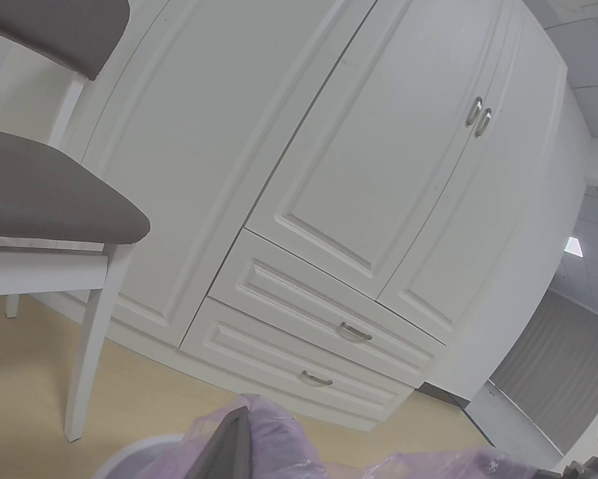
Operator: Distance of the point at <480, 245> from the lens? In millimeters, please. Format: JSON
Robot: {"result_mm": 721}
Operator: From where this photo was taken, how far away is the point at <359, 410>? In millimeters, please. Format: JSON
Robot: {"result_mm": 751}
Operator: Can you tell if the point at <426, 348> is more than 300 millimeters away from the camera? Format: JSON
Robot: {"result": true}
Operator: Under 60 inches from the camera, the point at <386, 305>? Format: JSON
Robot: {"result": true}
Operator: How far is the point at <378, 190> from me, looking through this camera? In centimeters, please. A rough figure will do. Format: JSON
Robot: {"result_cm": 61}
